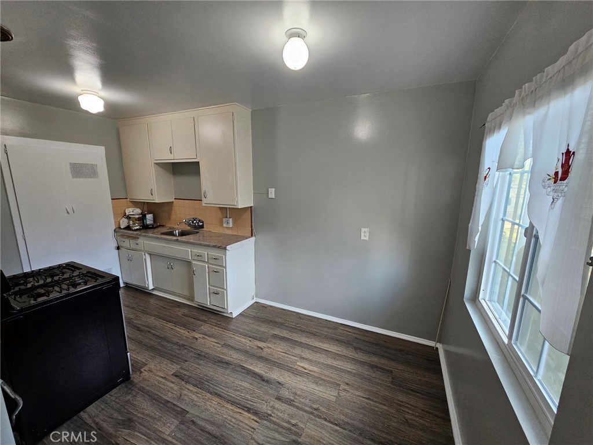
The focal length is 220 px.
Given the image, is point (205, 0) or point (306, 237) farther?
point (306, 237)

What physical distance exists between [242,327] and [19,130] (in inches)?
129

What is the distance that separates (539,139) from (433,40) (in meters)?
0.97

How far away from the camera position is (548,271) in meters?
0.66

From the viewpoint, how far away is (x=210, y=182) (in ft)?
9.05

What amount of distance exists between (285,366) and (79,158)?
3.45 meters

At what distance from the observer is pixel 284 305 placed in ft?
9.52

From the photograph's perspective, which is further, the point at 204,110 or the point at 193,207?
the point at 193,207

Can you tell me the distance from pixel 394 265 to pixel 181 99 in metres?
2.84

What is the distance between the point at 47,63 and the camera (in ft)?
5.43

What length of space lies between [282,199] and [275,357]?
1651 millimetres

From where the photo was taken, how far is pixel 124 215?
3.44 meters

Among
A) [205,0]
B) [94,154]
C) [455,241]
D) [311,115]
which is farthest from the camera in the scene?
[94,154]

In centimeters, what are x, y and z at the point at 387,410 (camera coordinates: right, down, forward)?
(66, 135, 160)

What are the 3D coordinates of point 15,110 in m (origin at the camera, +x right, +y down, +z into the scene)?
(-3.03, -1.20, 2.40)

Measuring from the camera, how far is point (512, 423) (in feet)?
2.72

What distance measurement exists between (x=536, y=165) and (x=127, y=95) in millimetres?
3147

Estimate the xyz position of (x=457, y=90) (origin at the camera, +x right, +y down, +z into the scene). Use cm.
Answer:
(134, -110, 185)

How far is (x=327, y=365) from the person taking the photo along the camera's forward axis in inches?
78.5

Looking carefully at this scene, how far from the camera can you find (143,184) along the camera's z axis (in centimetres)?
324

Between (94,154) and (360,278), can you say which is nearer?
(360,278)

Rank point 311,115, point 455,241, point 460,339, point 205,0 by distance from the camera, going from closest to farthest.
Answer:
point 205,0
point 460,339
point 455,241
point 311,115

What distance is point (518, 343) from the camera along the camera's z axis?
3.46 feet
